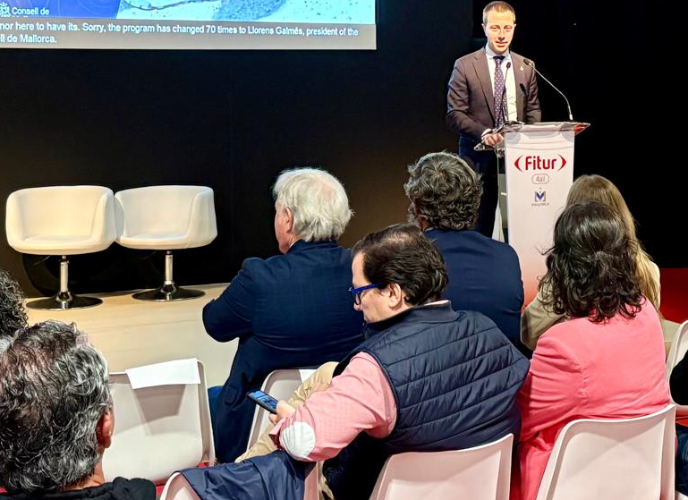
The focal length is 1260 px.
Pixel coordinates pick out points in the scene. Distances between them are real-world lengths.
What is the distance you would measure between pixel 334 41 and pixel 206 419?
5036 mm

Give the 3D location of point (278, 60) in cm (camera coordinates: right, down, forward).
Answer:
(-42, -122, 813)

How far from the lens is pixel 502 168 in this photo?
632 centimetres

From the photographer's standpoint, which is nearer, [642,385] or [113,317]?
[642,385]

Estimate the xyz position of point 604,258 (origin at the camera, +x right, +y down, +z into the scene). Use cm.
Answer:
(68, 3, 326)

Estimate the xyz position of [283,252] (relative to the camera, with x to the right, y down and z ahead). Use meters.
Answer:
(-0.19, 0.01, 4.10)

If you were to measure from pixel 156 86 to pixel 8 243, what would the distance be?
1285 millimetres

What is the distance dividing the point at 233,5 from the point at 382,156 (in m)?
1.43

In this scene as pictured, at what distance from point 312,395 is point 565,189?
354cm

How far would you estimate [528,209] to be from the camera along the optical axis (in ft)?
20.0

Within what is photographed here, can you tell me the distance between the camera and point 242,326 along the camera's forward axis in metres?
3.88

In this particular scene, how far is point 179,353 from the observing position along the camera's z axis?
21.2 feet

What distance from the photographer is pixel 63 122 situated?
777 centimetres

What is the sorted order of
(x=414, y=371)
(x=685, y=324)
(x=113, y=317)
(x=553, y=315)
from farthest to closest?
(x=113, y=317)
(x=685, y=324)
(x=553, y=315)
(x=414, y=371)

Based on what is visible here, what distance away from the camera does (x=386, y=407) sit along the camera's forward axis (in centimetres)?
287

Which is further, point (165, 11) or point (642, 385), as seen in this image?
point (165, 11)

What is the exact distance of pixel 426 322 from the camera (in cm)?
296

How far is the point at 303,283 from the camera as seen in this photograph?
3814mm

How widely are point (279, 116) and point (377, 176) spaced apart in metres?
0.80

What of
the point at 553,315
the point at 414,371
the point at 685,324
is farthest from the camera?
the point at 685,324

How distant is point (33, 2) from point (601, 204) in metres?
4.75

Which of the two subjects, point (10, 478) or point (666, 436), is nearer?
point (10, 478)

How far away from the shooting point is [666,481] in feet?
10.7
